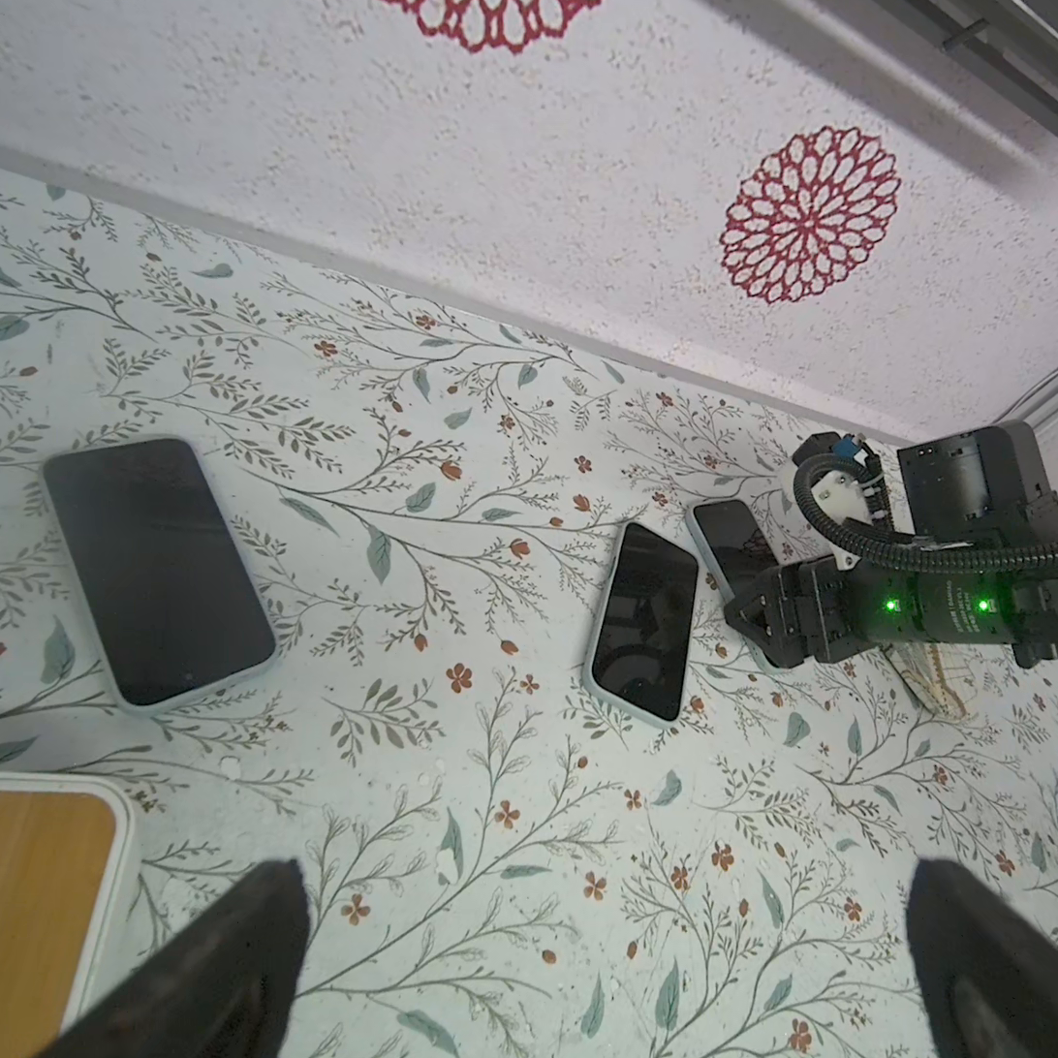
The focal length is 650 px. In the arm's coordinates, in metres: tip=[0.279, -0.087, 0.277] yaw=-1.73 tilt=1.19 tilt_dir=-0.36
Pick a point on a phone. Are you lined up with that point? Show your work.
Phone: pixel (169, 592)
Spot straight below the gripper: (342, 1017)
Gap right in the picture ≈ -0.127 m
Gap up in the picture ≈ 0.162 m
Picture right, in the arm's axes = (cos(yaw), sin(yaw)) = (cos(-1.73), sin(-1.73)) = (-0.159, -0.987)
Picture up, in the arm's axes = (-sin(yaw), cos(yaw)) = (0.987, -0.159)
Move = gap right × picture right + gap up × picture up = -0.127 × (-0.159, -0.987) + 0.162 × (0.987, -0.159) = (0.180, 0.100) m
New position = tip + move = (0.279, -0.087) + (0.180, 0.100) = (0.459, 0.013) m
Length of the move = √(0.180² + 0.100²) = 0.206 m
Lined up (within 0.02 m)? 0.206 ≥ 0.02, so no
